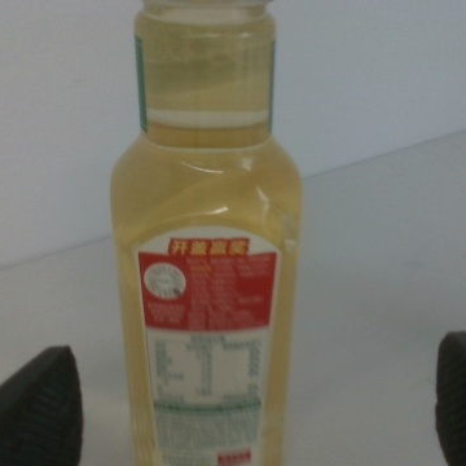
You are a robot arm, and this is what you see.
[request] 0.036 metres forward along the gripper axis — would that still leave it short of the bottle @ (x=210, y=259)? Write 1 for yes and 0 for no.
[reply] 1
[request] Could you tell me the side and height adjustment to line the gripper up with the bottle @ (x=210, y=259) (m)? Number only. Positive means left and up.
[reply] (+0.013, +0.001)
